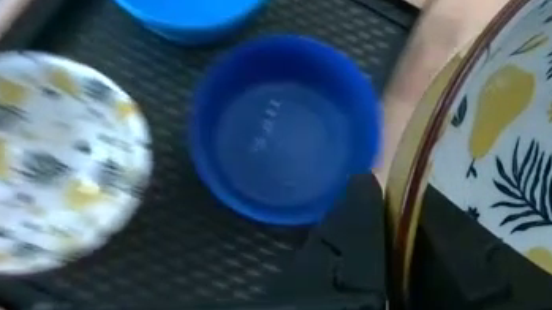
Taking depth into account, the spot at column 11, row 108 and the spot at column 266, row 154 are sixteen centimetres apart.
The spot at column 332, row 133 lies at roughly thirty-seven centimetres from the camera.
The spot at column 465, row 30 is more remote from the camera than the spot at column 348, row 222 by thirty-three centimetres.
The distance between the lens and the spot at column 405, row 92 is forty centimetres.
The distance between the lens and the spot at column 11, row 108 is thirty-two centimetres.
